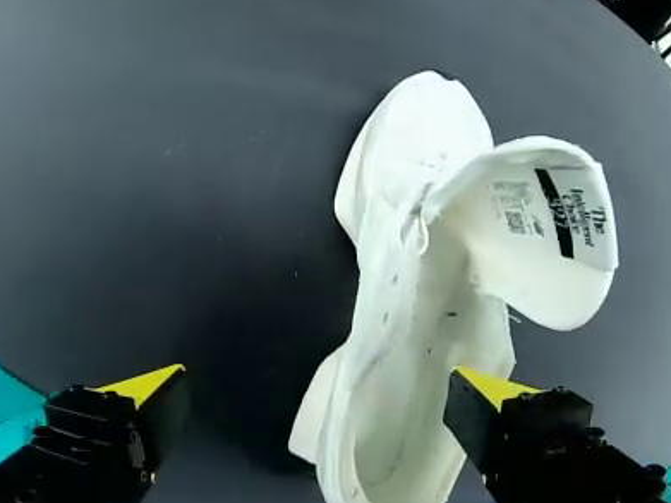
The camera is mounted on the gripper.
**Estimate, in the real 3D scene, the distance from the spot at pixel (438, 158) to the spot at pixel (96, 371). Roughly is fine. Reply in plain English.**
Around 269 mm.

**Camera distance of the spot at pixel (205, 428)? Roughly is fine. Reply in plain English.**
Estimated at 219 mm.

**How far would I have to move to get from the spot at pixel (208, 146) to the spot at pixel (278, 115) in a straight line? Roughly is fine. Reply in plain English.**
The distance is about 56 mm.

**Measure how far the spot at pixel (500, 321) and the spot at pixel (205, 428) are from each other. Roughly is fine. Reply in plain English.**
~199 mm

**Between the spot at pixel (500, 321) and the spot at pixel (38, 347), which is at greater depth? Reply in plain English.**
That's the spot at pixel (38, 347).

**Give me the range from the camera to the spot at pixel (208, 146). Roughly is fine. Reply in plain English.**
239 mm from the camera.

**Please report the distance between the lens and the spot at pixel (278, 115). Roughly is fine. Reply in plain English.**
Depth: 248 mm.

